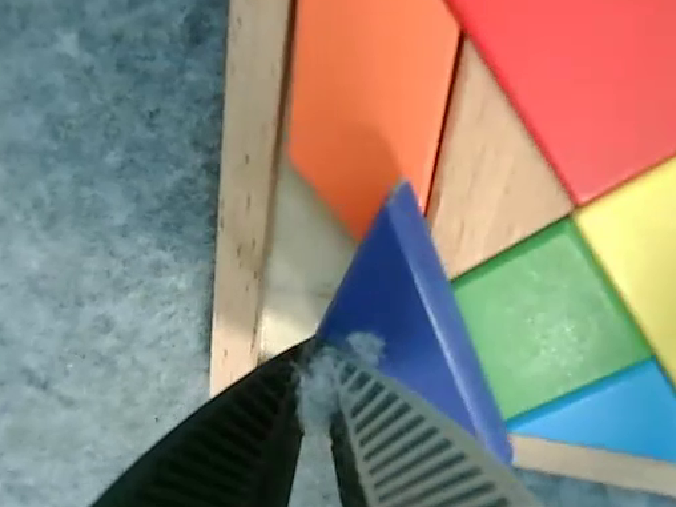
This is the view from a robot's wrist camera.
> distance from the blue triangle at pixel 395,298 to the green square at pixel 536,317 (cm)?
2.8 centimetres
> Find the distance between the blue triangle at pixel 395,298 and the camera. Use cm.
10.9 centimetres
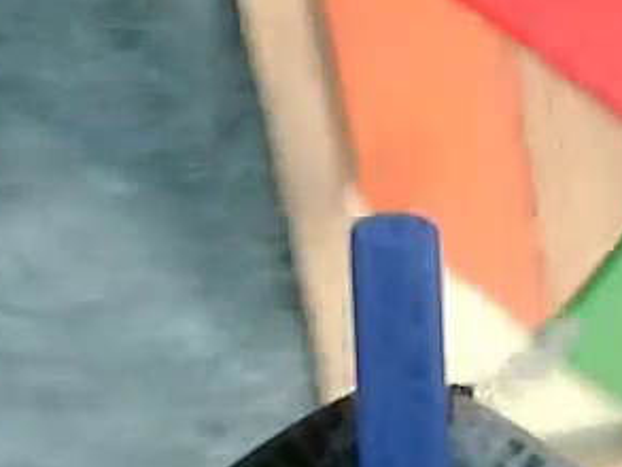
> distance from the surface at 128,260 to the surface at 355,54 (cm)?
5.4 centimetres
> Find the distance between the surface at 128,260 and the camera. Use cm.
16.9 centimetres
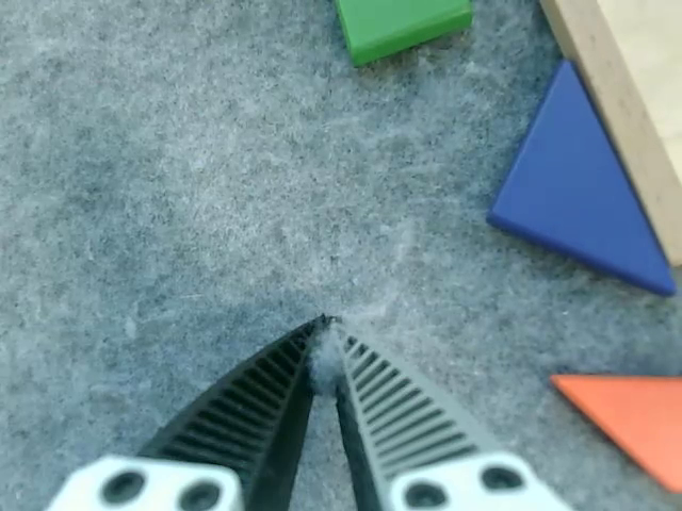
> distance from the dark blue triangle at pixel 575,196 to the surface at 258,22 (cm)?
10.5 centimetres
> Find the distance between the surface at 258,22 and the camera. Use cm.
14.8 centimetres
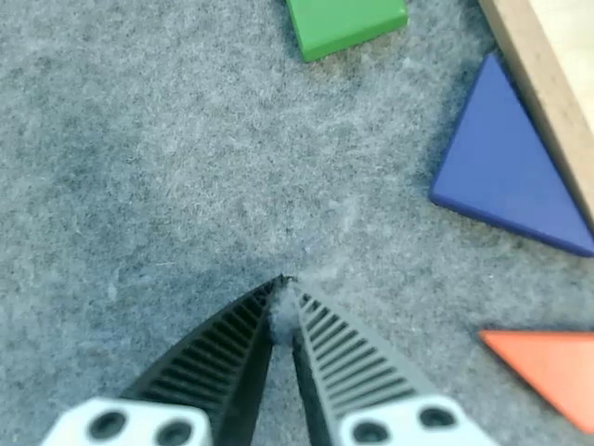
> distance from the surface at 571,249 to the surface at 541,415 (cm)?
4.8 centimetres
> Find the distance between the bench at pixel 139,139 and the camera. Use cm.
14.9 centimetres
